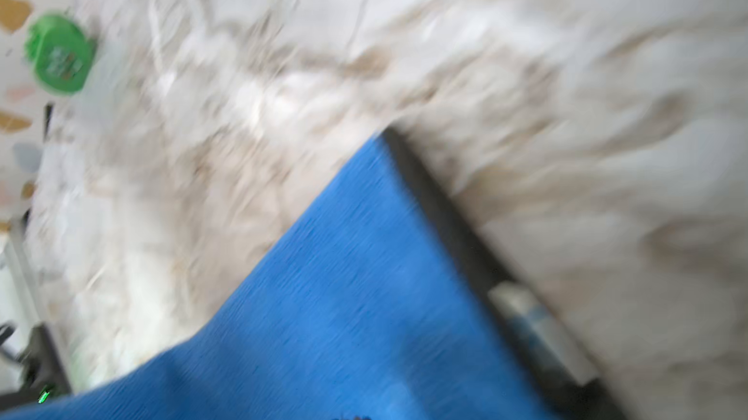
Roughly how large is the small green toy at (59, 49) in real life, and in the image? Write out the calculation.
Real size ≈ 6.4 cm
Edge pixels: (45, 86), (70, 20)
Size in the image = sqrt((70 - 45)^2 + (86 - 20)^2) = 71 px
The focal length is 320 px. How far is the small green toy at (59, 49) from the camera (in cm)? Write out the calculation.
Distance = focal length * real size / size in the image = 320 * 6.4 / 71 = 28.8 cm
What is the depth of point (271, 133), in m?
0.174
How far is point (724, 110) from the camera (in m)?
0.082
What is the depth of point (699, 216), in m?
0.084
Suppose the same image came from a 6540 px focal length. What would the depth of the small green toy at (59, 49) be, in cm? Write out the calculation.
Distance = focal length * real size / size in the image = 6540 * 6.4 / 71 = 589.5 cm
